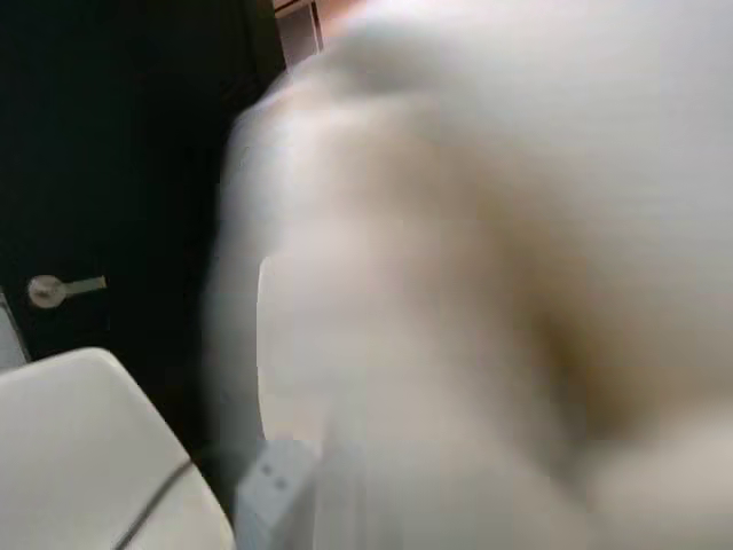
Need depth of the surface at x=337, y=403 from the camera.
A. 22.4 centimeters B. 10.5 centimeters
B
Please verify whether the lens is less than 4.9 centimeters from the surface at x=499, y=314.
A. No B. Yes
A
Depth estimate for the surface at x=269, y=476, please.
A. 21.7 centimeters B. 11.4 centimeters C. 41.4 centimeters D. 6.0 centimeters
B
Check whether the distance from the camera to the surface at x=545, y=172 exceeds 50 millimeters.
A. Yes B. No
A
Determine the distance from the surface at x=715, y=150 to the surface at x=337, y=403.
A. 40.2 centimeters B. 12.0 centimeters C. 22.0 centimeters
B
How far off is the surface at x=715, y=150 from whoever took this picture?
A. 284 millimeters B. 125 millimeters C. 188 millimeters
B
